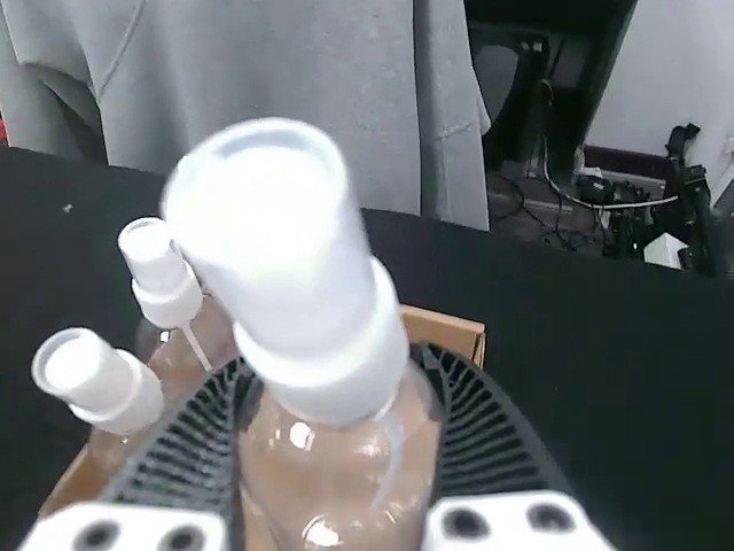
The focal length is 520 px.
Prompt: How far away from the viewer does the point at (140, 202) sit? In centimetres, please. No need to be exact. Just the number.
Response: 41

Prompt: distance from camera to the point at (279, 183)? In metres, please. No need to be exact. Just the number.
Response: 0.06

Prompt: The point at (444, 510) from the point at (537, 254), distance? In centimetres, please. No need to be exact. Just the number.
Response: 30

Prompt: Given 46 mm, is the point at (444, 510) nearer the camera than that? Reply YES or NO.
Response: NO

